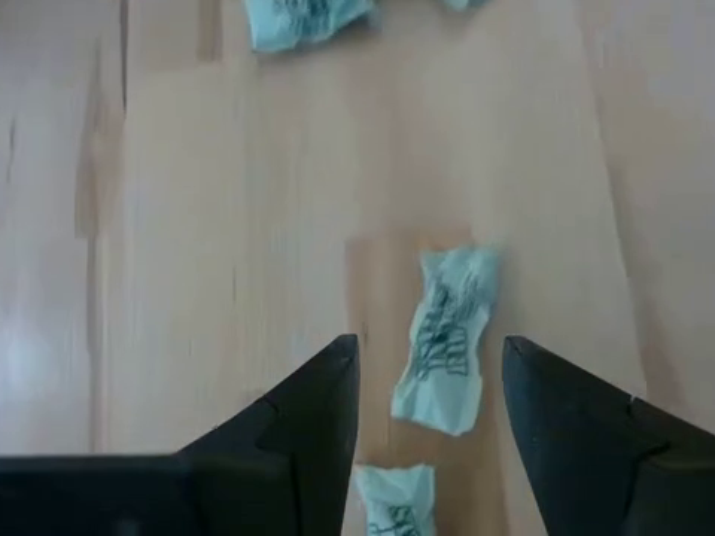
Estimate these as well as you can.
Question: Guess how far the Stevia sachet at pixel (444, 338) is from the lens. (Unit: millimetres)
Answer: 143 mm

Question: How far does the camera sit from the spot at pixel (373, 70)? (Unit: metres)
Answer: 0.173 m

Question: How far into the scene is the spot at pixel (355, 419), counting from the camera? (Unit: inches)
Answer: 3.7 in

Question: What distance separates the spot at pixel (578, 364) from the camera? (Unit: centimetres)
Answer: 13.8 cm

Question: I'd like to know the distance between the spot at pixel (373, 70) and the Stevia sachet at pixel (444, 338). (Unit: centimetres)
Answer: 9.9 cm

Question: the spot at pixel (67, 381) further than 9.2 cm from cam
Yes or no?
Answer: yes

